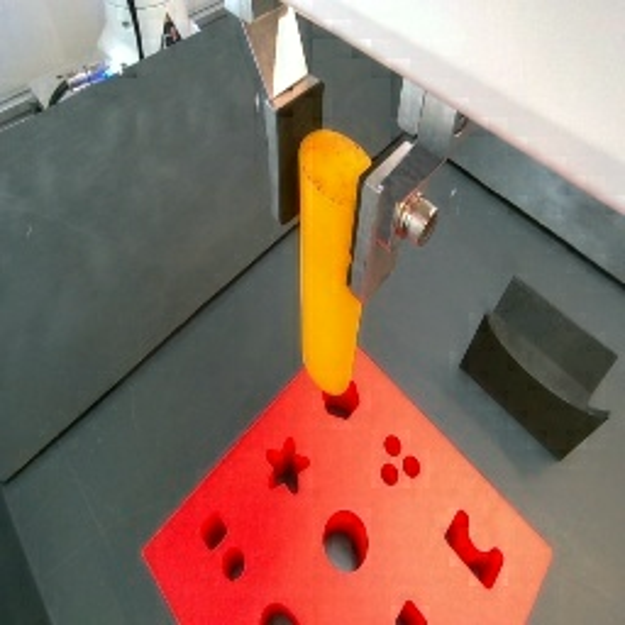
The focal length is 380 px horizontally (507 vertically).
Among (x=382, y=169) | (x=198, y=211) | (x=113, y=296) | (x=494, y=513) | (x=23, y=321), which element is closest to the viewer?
(x=382, y=169)

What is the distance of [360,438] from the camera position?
13.30 inches

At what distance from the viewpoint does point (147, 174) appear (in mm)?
410

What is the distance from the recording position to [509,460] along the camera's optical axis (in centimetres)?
38.5

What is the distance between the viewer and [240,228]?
1.546 ft

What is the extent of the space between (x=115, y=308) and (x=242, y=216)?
0.545 ft

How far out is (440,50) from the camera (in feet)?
0.235

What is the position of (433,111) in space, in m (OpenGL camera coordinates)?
(0.035, 0.042, -0.104)

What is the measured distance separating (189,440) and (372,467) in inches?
7.24

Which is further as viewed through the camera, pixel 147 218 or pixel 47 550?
pixel 147 218

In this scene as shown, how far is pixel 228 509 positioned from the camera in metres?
0.308

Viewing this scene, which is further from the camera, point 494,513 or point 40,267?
point 40,267

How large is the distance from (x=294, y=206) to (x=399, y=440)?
0.233 meters

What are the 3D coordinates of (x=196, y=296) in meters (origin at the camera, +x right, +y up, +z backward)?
(-0.127, 0.016, -0.448)

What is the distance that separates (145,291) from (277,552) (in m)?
0.251

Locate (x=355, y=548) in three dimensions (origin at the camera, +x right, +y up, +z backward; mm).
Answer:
(44, -153, -334)

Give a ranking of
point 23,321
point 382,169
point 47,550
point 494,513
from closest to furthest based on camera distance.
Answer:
point 382,169 → point 494,513 → point 47,550 → point 23,321

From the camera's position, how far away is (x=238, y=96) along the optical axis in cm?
45.6

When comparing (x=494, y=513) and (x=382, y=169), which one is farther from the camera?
(x=494, y=513)

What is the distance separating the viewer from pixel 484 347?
1.293 feet

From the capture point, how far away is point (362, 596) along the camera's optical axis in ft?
0.924

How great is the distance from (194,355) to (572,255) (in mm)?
505

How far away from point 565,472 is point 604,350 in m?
0.109
